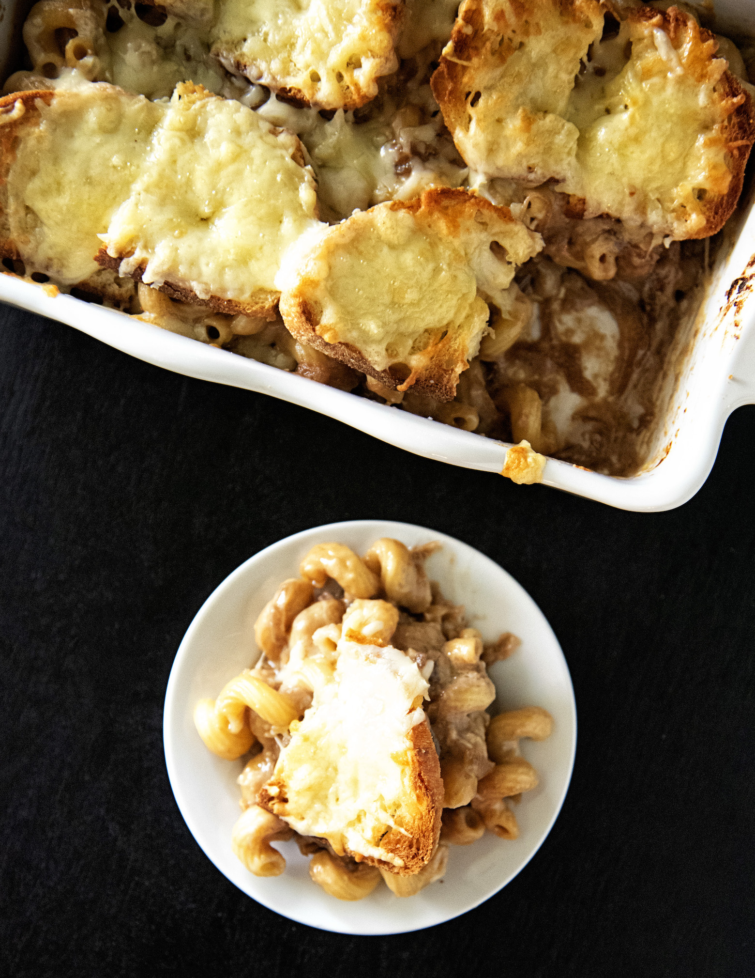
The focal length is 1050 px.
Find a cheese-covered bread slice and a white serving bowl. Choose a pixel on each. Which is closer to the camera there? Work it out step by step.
Cheese-covered bread slice: at (407, 287), depth ~ 36.0 cm
White serving bowl: at (512, 681), depth ~ 44.6 cm
Depths: 36.0 < 44.6
Closer to the camera: cheese-covered bread slice
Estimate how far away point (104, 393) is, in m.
0.459
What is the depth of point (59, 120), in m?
0.359
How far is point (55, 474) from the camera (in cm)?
46.1
